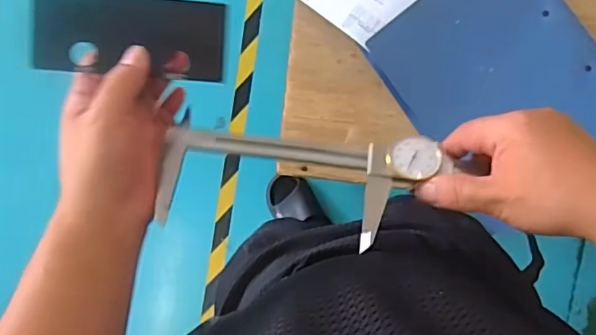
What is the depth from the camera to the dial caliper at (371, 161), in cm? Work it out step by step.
Edge pixels: (167, 135), (455, 167)
Physical size across the line of sight ≈ 20.6 cm
Size in pixels = √((455 - 167)² + (167 - 135)²) = 290 px
Focal length ≈ 530 px
Depth = focal length × physical size / size in pixels = 530 × 20.6 / 290 = 37.6 cm
